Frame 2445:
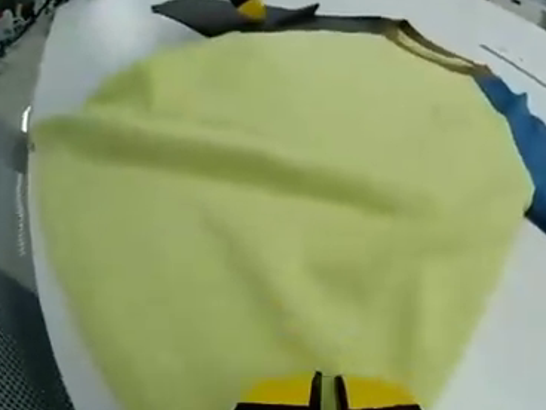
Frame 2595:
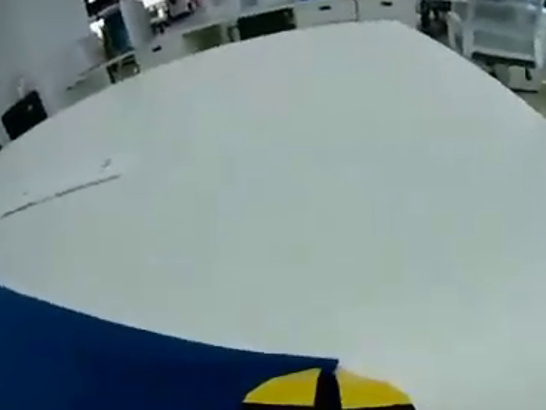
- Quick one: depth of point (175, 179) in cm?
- ~26.0 centimeters.
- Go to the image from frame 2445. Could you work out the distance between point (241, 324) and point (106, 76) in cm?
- ~33.2 centimeters.
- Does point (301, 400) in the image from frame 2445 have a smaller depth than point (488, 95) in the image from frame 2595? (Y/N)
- Y.
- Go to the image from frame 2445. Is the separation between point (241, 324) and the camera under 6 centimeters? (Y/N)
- N.
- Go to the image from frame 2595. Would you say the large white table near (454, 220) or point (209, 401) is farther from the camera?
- The large white table near (454, 220).
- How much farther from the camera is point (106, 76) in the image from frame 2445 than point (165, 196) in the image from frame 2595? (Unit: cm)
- 6.8 centimeters.
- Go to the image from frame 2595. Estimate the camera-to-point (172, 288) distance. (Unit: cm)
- ~16.8 centimeters.
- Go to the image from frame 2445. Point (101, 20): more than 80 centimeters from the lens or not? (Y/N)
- N.
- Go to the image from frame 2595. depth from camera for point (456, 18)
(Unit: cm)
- ~136.2 centimeters.
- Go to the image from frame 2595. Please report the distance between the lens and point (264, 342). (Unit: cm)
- ~12.9 centimeters.
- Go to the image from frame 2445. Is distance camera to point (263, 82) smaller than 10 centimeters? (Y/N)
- N.
